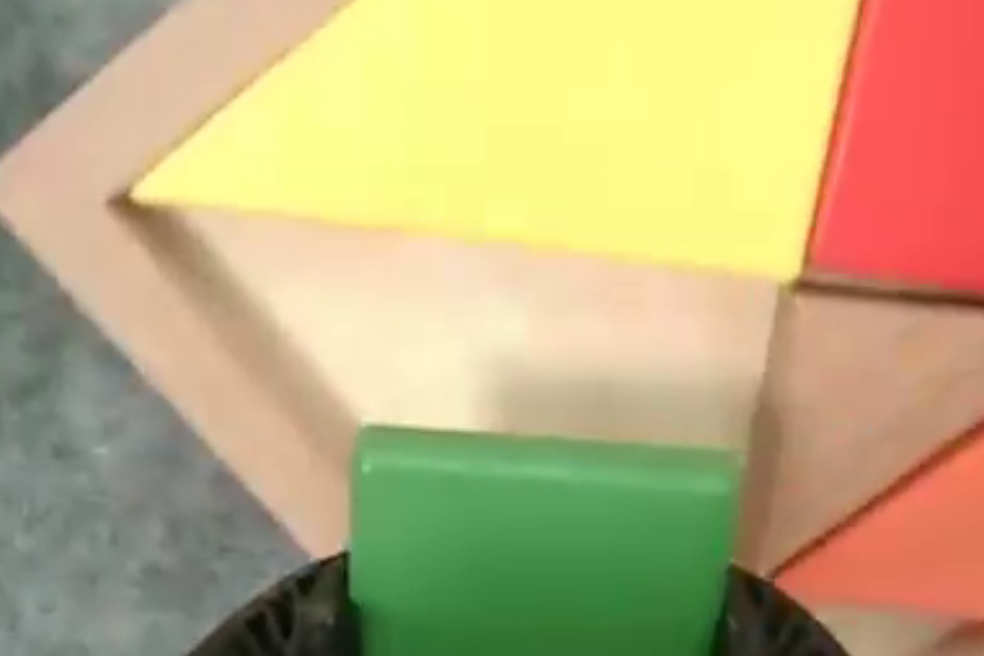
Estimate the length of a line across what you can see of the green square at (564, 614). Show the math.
True size: about 3.5 cm
Opposite edges: (355, 600), (713, 624)
Size in pixels = sqrt((713 - 355)^2 + (624 - 600)^2) = 359 px
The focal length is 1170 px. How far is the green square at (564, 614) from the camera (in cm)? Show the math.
Distance = focal length * true size / size in pixels = 1170 * 3.5 / 359 = 11.4 cm
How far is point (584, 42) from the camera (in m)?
0.114
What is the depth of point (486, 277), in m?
0.129
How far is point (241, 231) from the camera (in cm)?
12.6
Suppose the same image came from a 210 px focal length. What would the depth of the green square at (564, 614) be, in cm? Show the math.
Distance = focal length * true size / size in pixels = 210 * 3.5 / 359 = 2.0 cm
